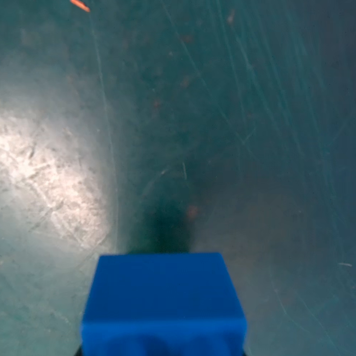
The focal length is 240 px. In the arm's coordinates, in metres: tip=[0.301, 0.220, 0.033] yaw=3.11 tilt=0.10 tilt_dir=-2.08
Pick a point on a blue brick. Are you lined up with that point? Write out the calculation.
Blue brick: at (163, 297)
Spot straight below the gripper: (159, 289)
Error right in the image ≈ -0.002 m
Error up in the image ≈ 0.034 m, after correcting for the viewing angle (in raw pixels, the point is below the landing spot)
Image right, in the arm's axes = (cos(yaw), sin(yaw)) = (cos(3.11), sin(3.11)) = (-1.000, 0.032)
Image up, in the arm's axes = (-sin(yaw), cos(yaw)) = (-0.032, -1.000)
Move = error right × image right + error up × image up = -0.002 × (-1.000, 0.032) + 0.034 × (-0.032, -1.000) = (0.001, -0.034) m
Goal = tip + move = (0.301, 0.220) + (0.001, -0.034) = (0.302, 0.186) m
Distance to move = √(0.001² + (-0.034)²) = 0.034 m
Lined up (within 0.02 m)? 0.034 ≥ 0.02, so no
